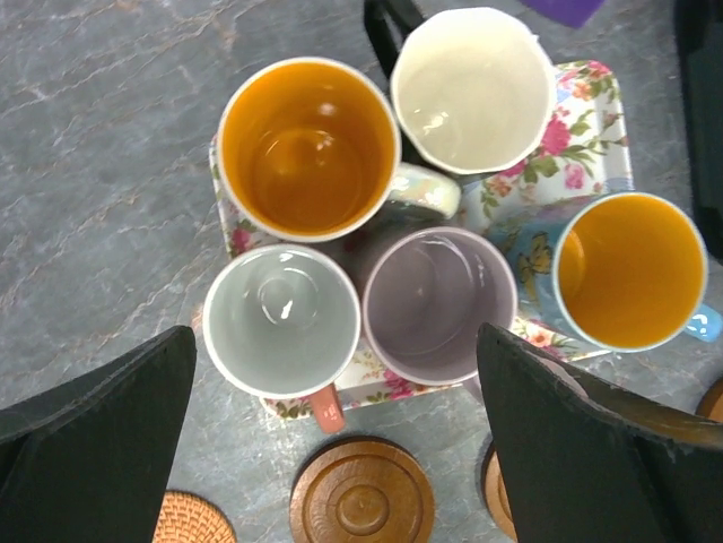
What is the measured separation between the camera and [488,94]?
293 millimetres

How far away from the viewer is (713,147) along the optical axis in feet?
1.181

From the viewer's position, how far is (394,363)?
0.928 feet

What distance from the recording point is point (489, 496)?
0.372 m

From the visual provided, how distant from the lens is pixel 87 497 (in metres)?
0.082

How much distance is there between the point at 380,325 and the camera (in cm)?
35.7

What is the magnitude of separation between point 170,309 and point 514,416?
0.288 m

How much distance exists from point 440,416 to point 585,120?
0.814ft

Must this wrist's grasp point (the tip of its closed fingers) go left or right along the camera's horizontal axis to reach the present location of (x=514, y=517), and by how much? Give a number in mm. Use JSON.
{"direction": "right", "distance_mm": 46}

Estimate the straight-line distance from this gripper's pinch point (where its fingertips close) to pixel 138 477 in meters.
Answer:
0.066

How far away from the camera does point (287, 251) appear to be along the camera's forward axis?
0.811 feet

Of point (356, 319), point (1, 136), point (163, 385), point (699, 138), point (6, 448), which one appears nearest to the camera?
point (6, 448)

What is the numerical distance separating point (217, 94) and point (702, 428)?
1.122 ft

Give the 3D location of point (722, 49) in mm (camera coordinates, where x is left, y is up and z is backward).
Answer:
(-244, 151, -340)

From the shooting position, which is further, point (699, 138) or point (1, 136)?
point (699, 138)

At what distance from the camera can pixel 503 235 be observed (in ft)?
1.074

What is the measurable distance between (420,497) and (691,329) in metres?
0.215

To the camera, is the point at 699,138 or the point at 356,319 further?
the point at 699,138

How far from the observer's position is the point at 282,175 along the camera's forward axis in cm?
34.2

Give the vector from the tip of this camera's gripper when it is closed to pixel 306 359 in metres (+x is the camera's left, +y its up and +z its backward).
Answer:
(0.024, -0.033, -0.142)

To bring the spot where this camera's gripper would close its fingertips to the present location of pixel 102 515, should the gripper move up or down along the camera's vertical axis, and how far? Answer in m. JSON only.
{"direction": "down", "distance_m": 0.026}

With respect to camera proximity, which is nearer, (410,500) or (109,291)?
(109,291)

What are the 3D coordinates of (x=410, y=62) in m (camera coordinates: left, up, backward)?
(-0.025, 0.107, -0.252)

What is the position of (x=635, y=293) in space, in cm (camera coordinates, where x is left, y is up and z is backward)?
(-16.7, -1.3, -30.4)

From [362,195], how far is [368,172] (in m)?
0.020

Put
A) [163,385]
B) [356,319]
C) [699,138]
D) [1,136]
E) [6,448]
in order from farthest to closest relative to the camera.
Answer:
[699,138] → [1,136] → [356,319] → [163,385] → [6,448]

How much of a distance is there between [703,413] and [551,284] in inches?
9.58
